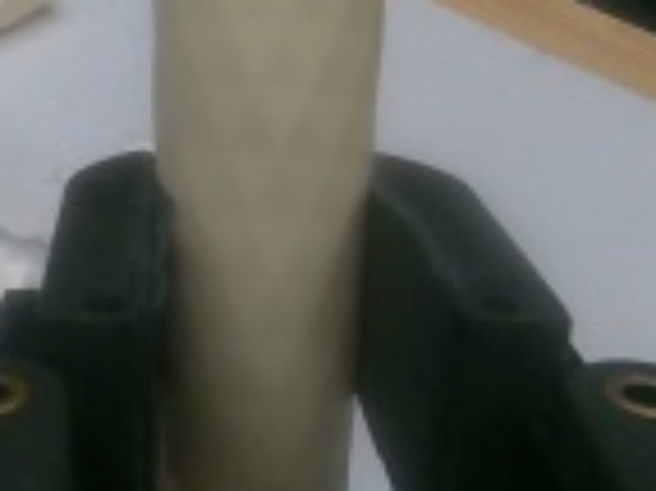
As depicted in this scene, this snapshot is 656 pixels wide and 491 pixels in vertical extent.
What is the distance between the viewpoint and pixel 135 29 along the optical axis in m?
0.446

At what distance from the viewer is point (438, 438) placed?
8.1cm

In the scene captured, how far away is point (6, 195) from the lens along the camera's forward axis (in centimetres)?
35.2

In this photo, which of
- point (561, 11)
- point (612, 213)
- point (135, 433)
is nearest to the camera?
point (135, 433)

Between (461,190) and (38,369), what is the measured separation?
4.4 cm

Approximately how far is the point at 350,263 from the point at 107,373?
2.9 centimetres

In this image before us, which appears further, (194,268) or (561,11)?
(561,11)

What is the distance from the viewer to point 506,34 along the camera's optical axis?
516 mm

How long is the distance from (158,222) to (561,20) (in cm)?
48.2

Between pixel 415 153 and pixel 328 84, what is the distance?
32.5 cm

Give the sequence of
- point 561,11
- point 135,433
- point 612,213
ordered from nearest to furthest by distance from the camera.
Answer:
point 135,433 < point 612,213 < point 561,11

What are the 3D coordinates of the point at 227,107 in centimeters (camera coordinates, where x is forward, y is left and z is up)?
(8.8, 0.9, 1.2)

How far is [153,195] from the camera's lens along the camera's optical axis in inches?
3.68

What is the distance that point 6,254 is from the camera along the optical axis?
0.329 metres

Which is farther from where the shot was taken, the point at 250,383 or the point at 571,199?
the point at 571,199

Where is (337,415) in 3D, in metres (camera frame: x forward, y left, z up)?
(0.099, 0.000, -0.017)

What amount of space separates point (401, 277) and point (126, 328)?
0.086 feet

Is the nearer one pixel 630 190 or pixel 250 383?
pixel 250 383

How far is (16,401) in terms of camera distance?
70mm

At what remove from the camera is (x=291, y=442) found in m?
0.097

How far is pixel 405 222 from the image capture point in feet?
0.293

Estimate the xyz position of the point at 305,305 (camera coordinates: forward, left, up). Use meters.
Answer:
(0.094, 0.002, -0.005)

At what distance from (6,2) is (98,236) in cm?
36.4
